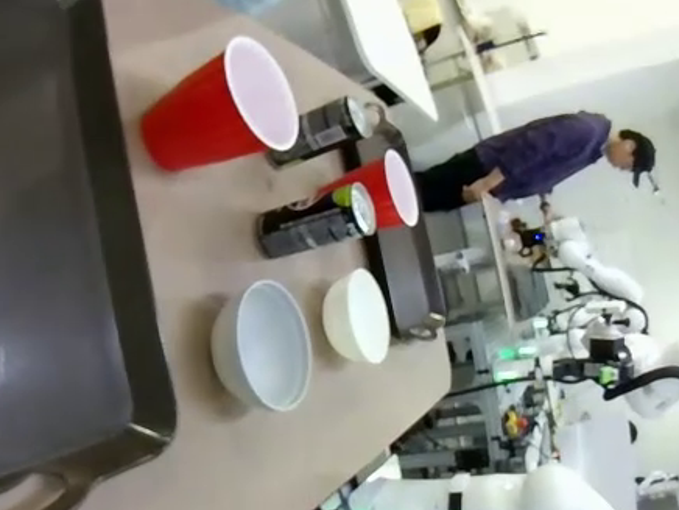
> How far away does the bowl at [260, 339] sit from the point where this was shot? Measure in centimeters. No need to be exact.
52 centimeters.
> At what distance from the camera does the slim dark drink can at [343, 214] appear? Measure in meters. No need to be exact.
0.51 meters.
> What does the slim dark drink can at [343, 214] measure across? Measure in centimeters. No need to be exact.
4 centimeters.
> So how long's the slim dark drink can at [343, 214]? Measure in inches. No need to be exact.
5 inches.
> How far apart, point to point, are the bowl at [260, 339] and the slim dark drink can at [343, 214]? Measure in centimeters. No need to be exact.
14 centimeters.
